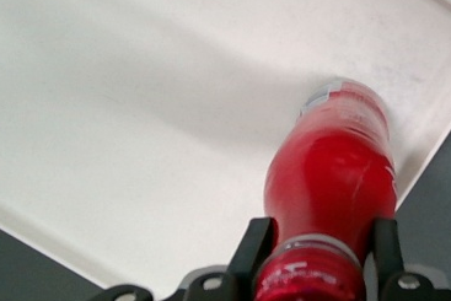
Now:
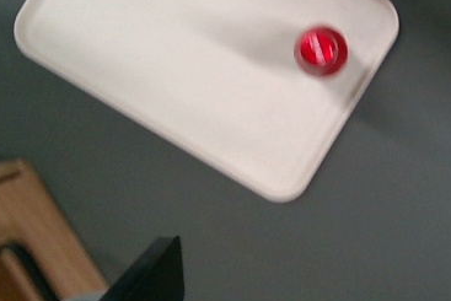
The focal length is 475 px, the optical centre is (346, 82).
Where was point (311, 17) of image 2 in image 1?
[318, 46]
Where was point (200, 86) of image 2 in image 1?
[109, 166]
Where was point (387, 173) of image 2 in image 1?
out of view
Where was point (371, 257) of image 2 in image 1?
out of view
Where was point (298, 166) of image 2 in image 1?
out of view
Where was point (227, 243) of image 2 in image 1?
out of view
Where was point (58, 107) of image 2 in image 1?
out of view
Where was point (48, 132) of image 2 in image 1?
out of view
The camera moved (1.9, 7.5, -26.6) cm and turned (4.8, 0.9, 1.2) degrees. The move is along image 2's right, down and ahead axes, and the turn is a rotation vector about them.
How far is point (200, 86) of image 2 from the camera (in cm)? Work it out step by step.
Match in image 1: (109, 166)
Lens distortion: small
With the camera's turn undone = (109, 166) rotated by (-4.8, -0.9, -1.2) degrees = (97, 214)
Disparity in y = 214 - 86 = 128 px
Pixels from centre = 214 - 82 = 132 px
Depth = (focal length * move down - pixels from centre * move ahead) / disparity = (475 * 7.5 - 132 * (-26.6)) / 128 = (3562.5 - (-3511.2)) / 128 = 7073.7 / 128 = 55.3 cm
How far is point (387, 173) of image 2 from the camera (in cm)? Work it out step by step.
Match in image 1: out of view, so can't triangulate
Depth by eye: about 56.3 cm
